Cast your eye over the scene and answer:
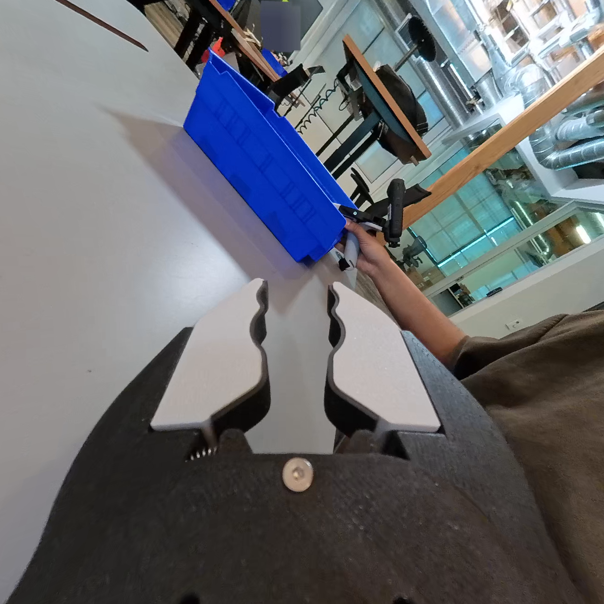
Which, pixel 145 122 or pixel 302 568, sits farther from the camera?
pixel 145 122

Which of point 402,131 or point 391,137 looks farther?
point 391,137

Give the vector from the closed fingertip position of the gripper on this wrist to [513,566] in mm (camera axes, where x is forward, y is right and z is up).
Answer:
(-105, 34, -50)

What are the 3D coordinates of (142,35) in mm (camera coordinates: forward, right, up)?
(482, -303, 507)

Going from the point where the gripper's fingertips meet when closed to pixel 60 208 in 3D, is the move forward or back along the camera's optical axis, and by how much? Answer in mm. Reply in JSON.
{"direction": "forward", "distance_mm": 26}

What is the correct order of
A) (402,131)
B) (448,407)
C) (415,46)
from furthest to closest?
(415,46), (402,131), (448,407)

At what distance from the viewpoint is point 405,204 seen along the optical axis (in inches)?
71.14

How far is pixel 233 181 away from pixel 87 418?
0.358m

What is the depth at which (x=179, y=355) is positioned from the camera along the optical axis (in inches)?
3.23

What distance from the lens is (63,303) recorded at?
14.1 centimetres

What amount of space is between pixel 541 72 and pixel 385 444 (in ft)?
14.927

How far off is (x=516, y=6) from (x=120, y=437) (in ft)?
16.683

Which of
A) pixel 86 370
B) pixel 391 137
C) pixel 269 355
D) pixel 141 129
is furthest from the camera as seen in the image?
pixel 391 137

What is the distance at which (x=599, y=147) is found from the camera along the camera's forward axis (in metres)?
2.474

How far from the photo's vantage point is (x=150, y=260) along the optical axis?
0.201m

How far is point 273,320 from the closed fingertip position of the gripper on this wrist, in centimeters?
13.6

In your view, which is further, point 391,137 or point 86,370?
point 391,137

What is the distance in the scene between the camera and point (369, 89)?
1.406m

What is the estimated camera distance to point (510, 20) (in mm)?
3105

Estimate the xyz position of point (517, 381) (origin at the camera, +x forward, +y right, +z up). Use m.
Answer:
(0.260, 0.221, -0.081)

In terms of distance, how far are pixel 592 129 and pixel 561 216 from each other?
990mm

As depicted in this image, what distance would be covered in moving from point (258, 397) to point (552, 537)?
21.6 centimetres

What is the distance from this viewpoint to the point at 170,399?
68 mm

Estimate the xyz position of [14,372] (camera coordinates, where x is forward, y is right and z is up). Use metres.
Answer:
(0.112, -0.127, -0.031)

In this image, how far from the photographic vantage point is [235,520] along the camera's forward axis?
0.044 meters

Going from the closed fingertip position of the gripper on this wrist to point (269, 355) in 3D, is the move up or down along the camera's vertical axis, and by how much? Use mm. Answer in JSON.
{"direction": "down", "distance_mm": 60}
